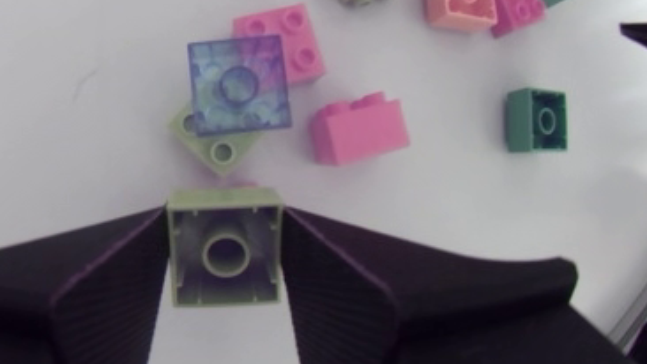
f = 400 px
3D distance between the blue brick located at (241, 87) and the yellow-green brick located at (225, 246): 0.05 m
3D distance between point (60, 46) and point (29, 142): 0.05 m
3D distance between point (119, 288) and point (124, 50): 0.13 m
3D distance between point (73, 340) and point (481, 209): 0.20 m
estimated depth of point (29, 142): 0.15 m
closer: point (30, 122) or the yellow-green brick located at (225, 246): the yellow-green brick located at (225, 246)
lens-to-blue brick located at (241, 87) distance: 0.12 m
